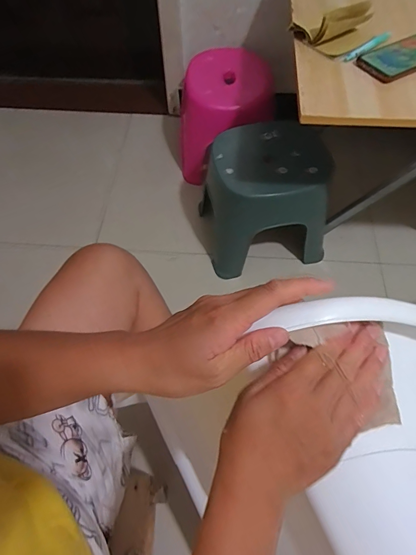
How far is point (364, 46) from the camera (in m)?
0.63
